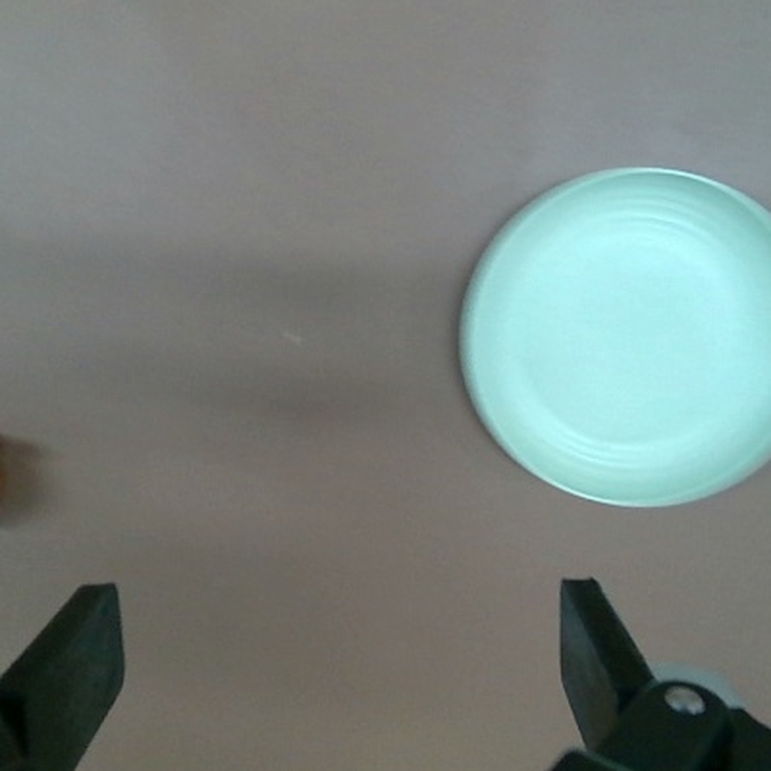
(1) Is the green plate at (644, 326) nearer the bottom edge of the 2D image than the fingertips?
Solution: no
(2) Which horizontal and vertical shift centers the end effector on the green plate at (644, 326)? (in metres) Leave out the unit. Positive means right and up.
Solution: (+0.187, +0.019)
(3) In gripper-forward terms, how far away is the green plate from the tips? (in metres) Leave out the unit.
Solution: 0.345
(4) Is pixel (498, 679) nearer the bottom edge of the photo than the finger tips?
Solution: yes
